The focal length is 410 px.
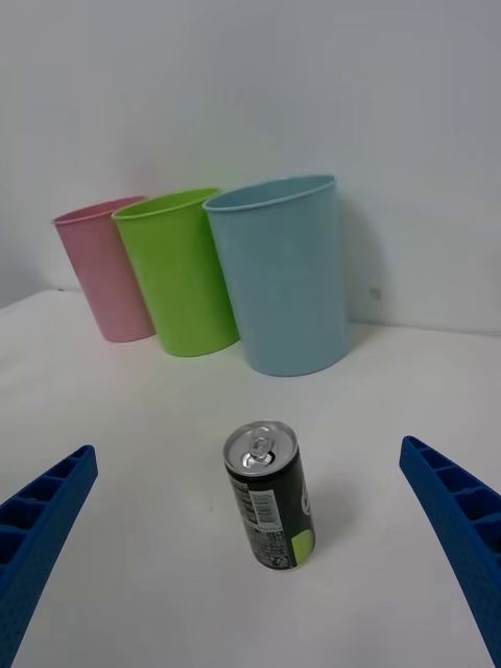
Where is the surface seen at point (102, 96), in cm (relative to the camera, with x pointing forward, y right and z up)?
(69.2, -24.5, 41.1)

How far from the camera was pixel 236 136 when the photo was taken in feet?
1.94

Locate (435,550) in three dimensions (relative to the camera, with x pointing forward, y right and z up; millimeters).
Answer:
(295, 138, -155)

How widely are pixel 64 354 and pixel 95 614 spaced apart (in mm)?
510

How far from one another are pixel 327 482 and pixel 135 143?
63.0 cm

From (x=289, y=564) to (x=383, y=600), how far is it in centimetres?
6.7

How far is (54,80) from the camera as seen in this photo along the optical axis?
73.7 centimetres

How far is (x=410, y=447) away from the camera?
136mm

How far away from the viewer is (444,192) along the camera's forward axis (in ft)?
1.56

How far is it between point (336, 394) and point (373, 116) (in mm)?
330

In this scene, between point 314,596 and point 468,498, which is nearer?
point 468,498

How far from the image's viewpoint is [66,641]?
291 millimetres

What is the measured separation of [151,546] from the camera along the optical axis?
34.6 cm

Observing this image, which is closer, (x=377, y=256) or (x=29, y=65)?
(x=377, y=256)

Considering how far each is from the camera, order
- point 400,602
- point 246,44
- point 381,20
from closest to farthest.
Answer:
point 400,602, point 381,20, point 246,44

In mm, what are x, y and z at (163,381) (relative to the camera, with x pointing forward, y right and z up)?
(581, -117, -63)

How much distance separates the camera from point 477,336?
1.725 feet

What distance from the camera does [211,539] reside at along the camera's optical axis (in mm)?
342

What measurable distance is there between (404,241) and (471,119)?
15.0cm

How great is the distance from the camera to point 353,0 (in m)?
0.44

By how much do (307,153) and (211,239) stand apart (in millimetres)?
171

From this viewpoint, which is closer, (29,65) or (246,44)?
(246,44)

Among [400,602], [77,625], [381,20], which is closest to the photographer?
[400,602]
